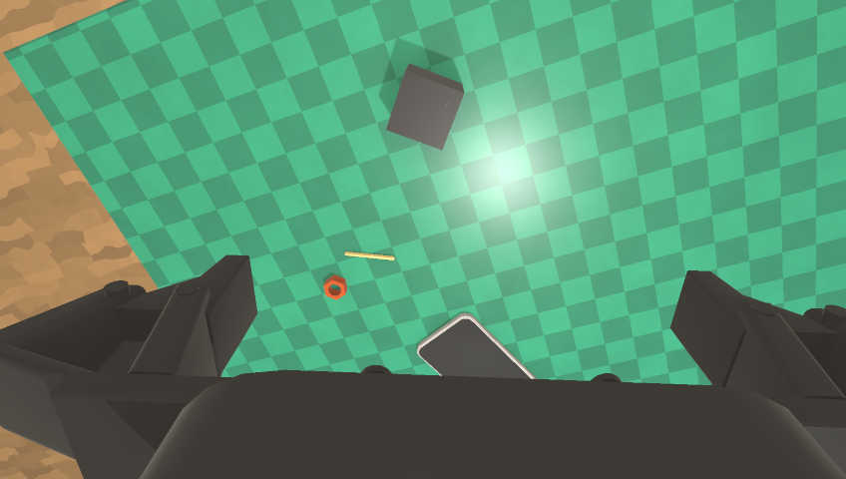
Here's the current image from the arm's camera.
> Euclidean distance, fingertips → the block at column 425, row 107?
approx. 25.0 centimeters
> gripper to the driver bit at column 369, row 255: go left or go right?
left
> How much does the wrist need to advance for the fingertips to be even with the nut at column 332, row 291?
approx. 29.0 centimeters
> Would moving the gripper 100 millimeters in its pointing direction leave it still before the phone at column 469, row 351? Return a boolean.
true
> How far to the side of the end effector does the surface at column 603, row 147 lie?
right 13.1 centimeters
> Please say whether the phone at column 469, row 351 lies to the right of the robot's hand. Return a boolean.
true
